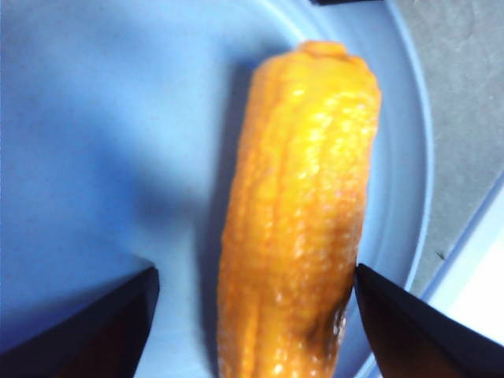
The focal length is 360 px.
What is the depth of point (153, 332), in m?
0.133
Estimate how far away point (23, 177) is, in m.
0.111
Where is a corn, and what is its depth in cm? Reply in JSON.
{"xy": [291, 236], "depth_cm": 10.7}
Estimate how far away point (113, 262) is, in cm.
12.3
